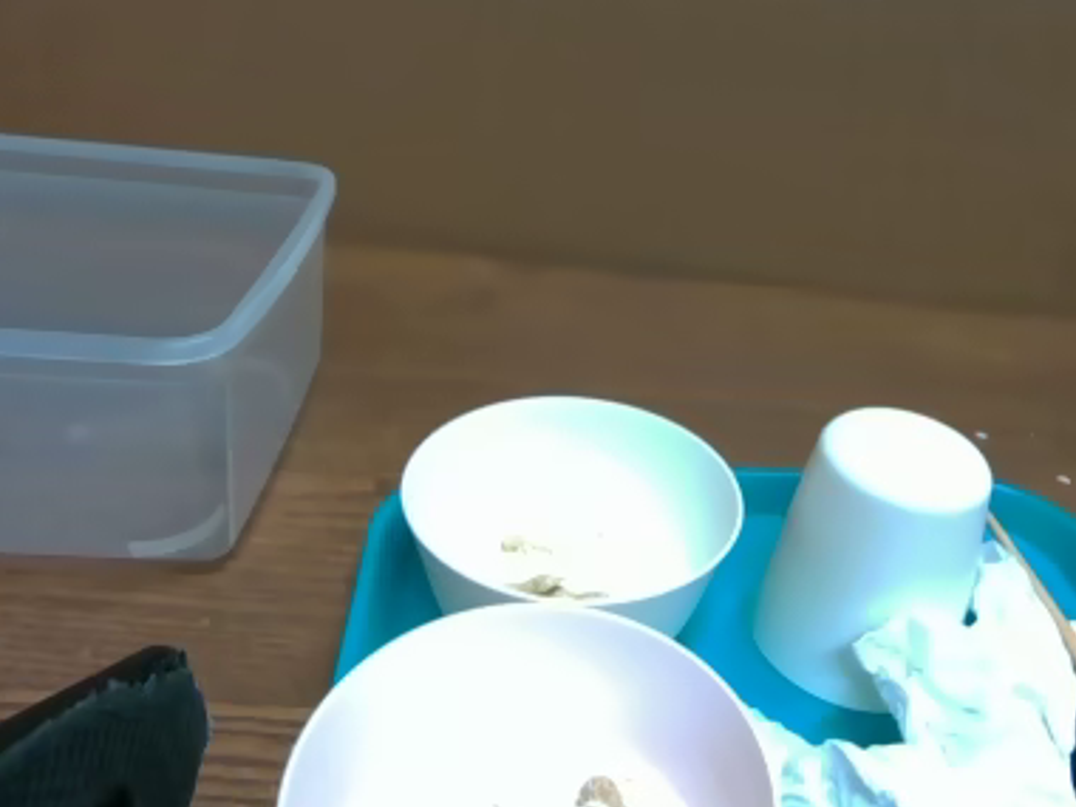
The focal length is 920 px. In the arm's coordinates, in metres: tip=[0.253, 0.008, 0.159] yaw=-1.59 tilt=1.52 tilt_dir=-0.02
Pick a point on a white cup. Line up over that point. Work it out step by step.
White cup: pixel (876, 559)
Going straight down, the gripper lands: below the image
Gap right in the image: about 0.087 m
Gap up in the image: about 0.157 m
Image right, in the arm's axes = (cos(yaw), sin(yaw)) = (cos(-1.59), sin(-1.59)) = (-0.019, -1.000)
Image up, in the arm's axes = (-sin(yaw), cos(yaw)) = (1.000, -0.019)
Move = gap right * image right + gap up * image up = 0.087 * (-0.019, -1.000) + 0.157 * (1.000, -0.019) = (0.155, -0.090) m
Goal = tip + move = (0.253, 0.008) + (0.155, -0.090) = (0.408, -0.082) m
Length of the move = sqrt(0.155^2 + (-0.090)^2) = 0.179 m
Already lined up (within 0.02 m)? 0.179 >= 0.02, so no
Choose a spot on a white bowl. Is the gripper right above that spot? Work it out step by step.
White bowl: pixel (530, 695)
Going straight down, the gripper lands: below the image
Gap right in the image: about -0.013 m
Gap up in the image: about 0.114 m
Image right, in the arm's axes = (cos(yaw), sin(yaw)) = (cos(-1.59), sin(-1.59)) = (-0.019, -1.000)
Image up, in the arm's axes = (-sin(yaw), cos(yaw)) = (1.000, -0.019)
Move = gap right * image right + gap up * image up = -0.013 * (-0.019, -1.000) + 0.114 * (1.000, -0.019) = (0.114, 0.011) m
Goal = tip + move = (0.253, 0.008) + (0.114, 0.011) = (0.367, 0.019) m
Length of the move = sqrt(0.114^2 + 0.011^2) = 0.115 m
Lined up (within 0.02 m)? 0.115 >= 0.02, so no
